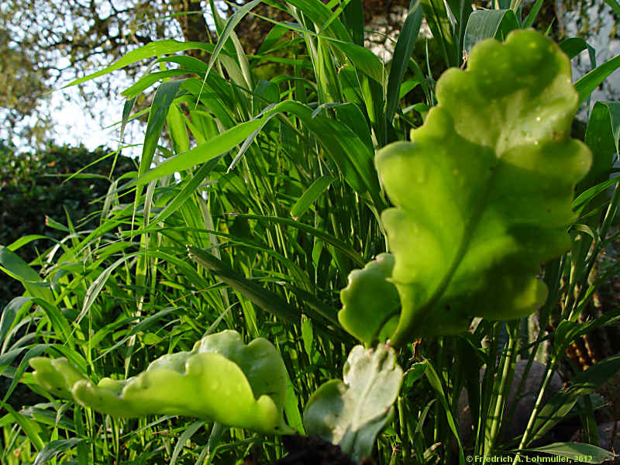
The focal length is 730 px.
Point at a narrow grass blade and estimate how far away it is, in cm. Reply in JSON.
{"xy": [143, 55], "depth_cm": 75.5}
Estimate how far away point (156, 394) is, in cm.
36.0
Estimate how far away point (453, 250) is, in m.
0.382
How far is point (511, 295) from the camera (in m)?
0.370
